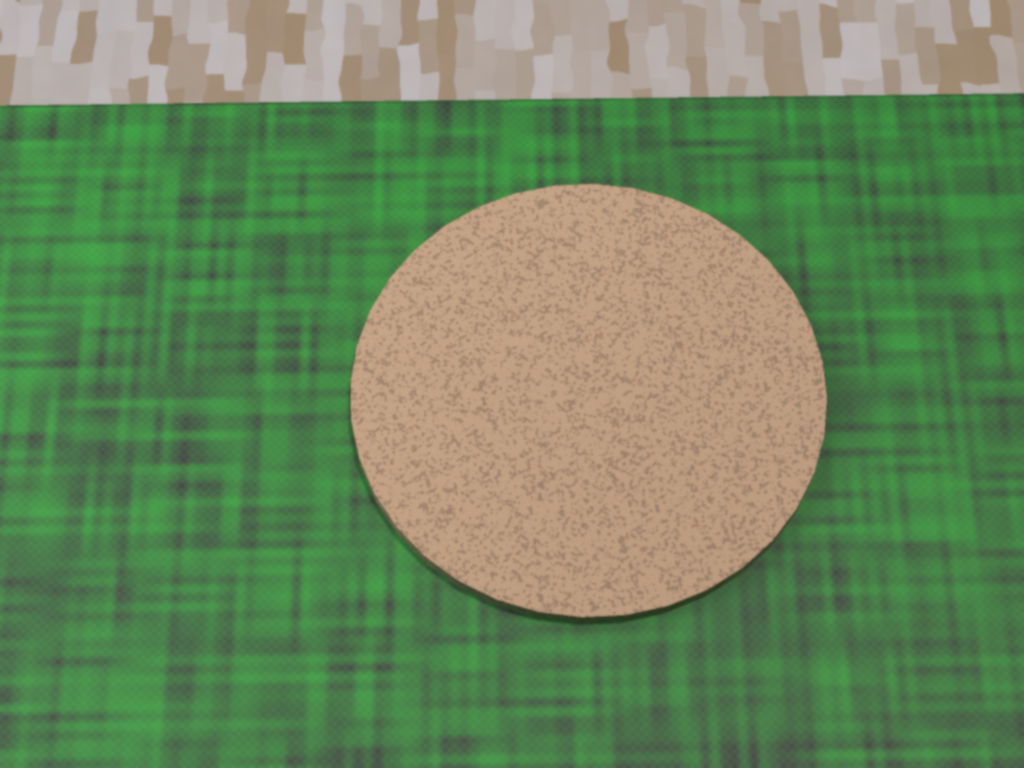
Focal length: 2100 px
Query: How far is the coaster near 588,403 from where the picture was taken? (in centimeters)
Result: 41.7cm
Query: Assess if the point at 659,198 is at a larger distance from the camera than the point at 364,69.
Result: no
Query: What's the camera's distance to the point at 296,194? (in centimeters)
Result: 44.2cm
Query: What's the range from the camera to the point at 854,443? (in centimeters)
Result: 41.7cm
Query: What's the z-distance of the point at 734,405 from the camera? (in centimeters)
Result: 41.6cm
